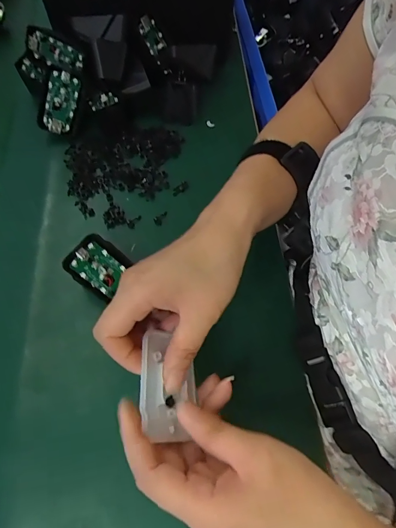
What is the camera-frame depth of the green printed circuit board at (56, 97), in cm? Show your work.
Edge pixels: (67, 71), (52, 133)
True size across the line of sight: about 7.4 cm
Apparent size = sqrt((67 - 52)^2 + (133 - 71)^2) = 64 px
Focal length: about 360 px
Depth = focal length * true size / apparent size = 360 * 7.4 / 64 = 41.6 cm
